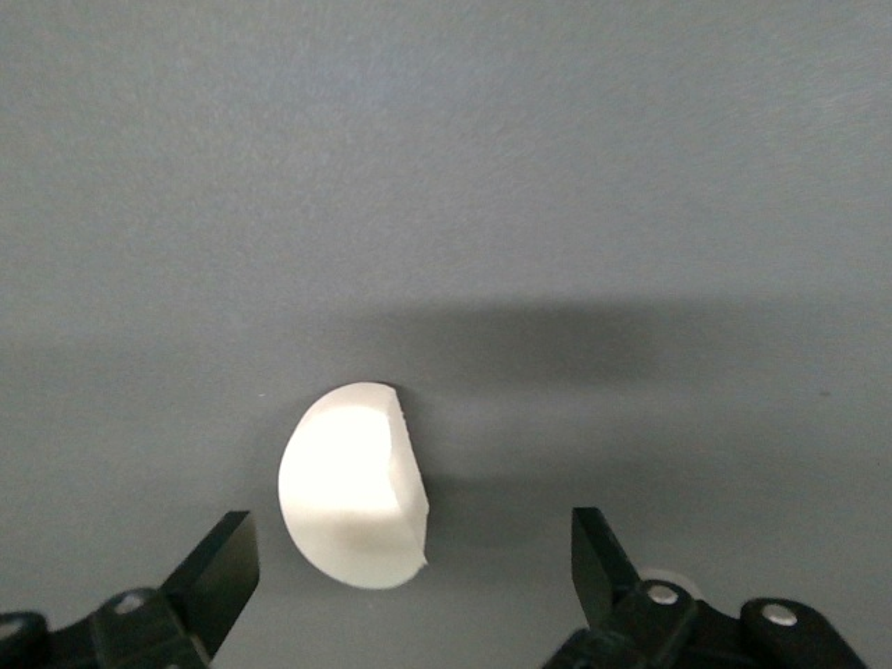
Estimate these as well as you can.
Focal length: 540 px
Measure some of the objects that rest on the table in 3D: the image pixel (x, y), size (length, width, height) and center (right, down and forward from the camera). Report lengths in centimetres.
- white plastic piece: [354, 502]; [6.0, 4.2, 3.5]; [-3.0, 5.0, 18.3] cm

